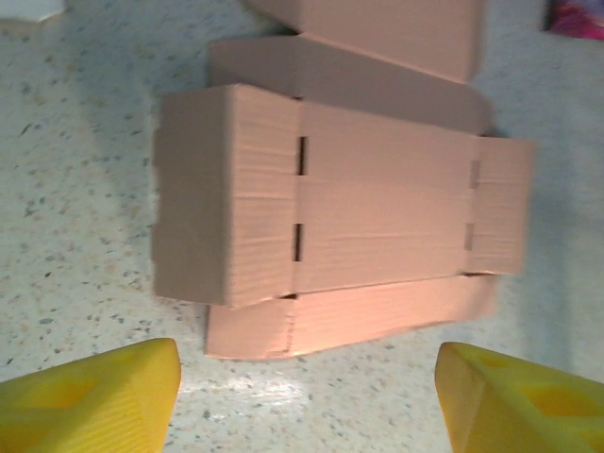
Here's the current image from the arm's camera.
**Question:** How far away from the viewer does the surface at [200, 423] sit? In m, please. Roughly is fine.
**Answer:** 0.19 m

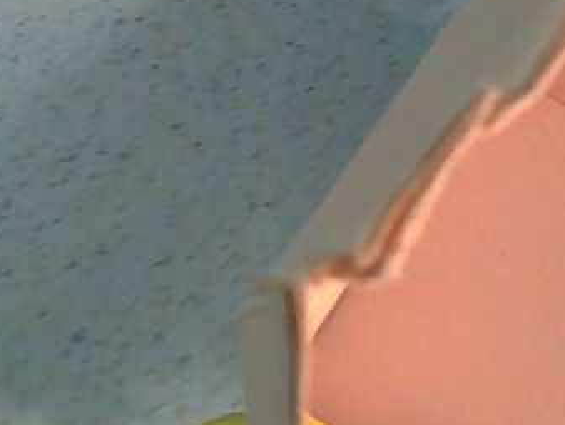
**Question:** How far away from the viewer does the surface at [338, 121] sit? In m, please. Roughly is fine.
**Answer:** 0.24 m

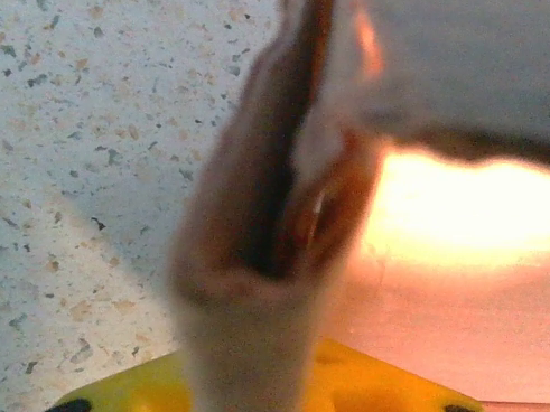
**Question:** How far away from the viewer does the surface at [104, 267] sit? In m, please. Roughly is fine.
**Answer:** 0.09 m

